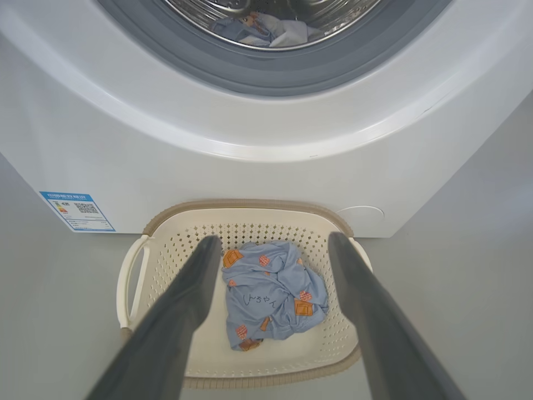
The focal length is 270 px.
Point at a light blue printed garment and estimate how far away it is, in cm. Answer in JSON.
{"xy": [275, 296], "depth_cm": 41.6}
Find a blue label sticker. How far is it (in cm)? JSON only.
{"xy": [73, 206], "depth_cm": 38.3}
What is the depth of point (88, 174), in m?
0.333
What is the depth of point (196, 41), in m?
0.279
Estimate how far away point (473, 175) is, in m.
0.725
